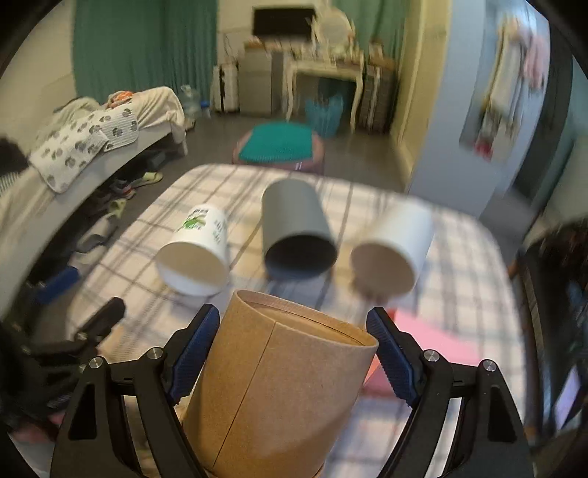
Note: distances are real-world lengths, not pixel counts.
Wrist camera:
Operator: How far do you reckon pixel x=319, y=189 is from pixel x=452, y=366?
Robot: The estimated distance from pixel x=452, y=366 to pixel x=319, y=189 is 13 in.
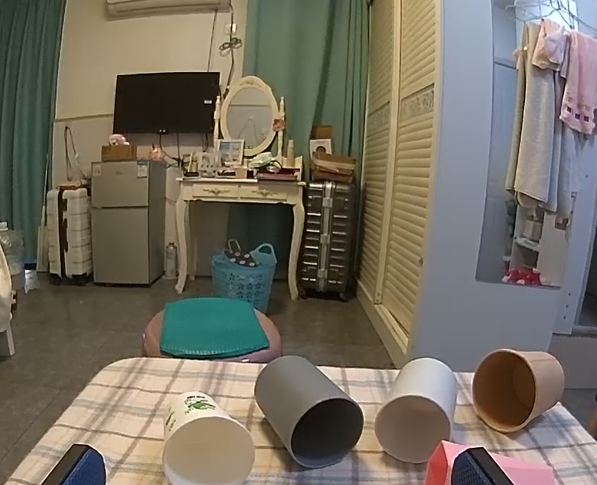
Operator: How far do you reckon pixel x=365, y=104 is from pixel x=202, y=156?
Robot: The estimated distance from pixel x=202, y=156 to pixel x=365, y=104 is 45 in.
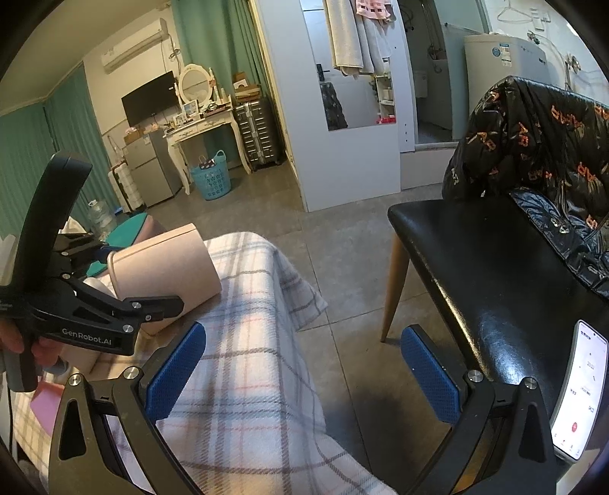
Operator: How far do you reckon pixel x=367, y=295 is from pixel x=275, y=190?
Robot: The estimated distance from pixel x=275, y=190 to pixel x=367, y=295 is 47 in.
